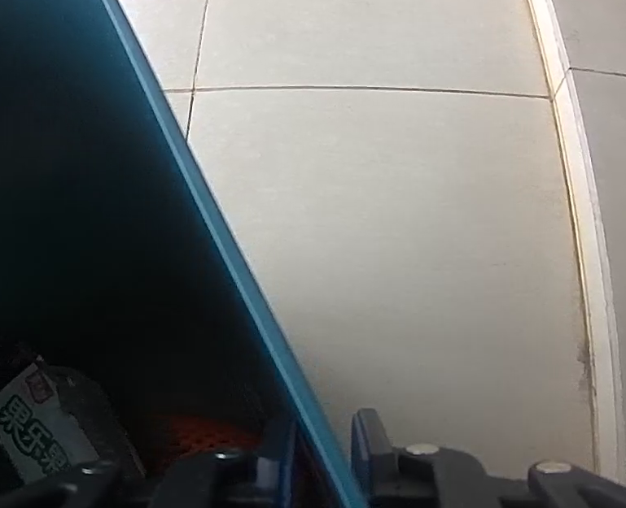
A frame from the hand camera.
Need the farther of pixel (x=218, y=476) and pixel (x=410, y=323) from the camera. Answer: pixel (x=410, y=323)
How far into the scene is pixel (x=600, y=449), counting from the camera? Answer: ~34.3 cm
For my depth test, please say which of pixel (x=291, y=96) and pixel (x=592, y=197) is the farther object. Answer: pixel (x=291, y=96)
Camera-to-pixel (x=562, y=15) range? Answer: ~42.6 cm
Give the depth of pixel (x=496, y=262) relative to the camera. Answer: ~40.0 cm
